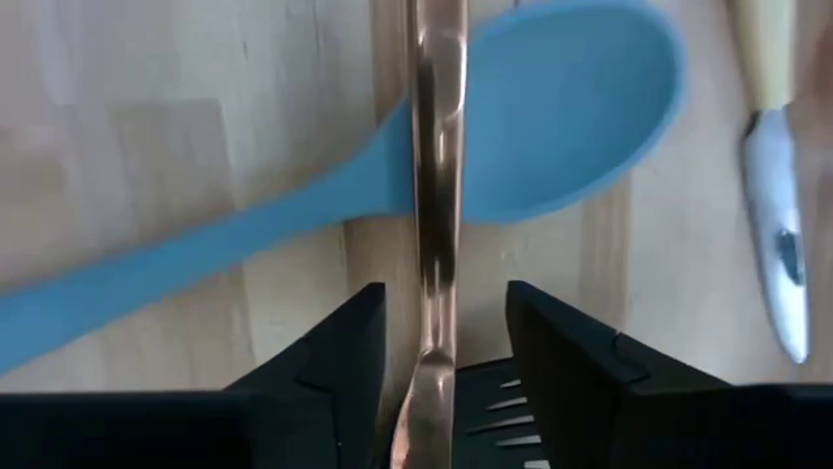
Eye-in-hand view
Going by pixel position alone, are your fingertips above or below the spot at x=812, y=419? above
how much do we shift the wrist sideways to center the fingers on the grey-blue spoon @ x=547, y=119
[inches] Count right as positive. 1.0
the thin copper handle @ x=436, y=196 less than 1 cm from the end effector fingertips no
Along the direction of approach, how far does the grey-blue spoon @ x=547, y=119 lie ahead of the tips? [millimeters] 25
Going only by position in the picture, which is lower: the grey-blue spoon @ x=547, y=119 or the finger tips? the finger tips
